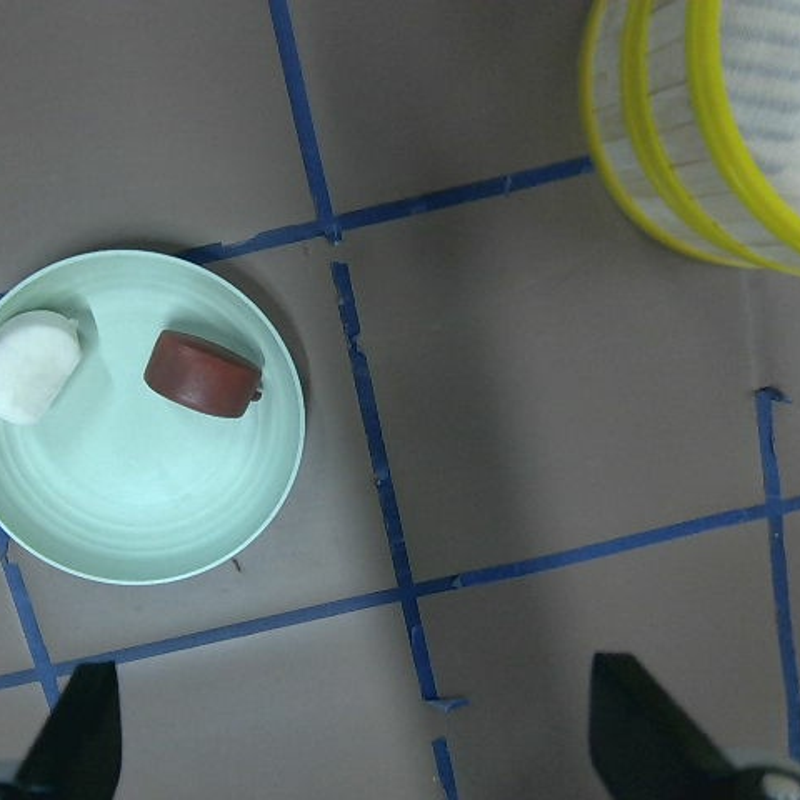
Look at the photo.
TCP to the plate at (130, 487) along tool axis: 0.296 meters
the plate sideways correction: 0.107 meters left
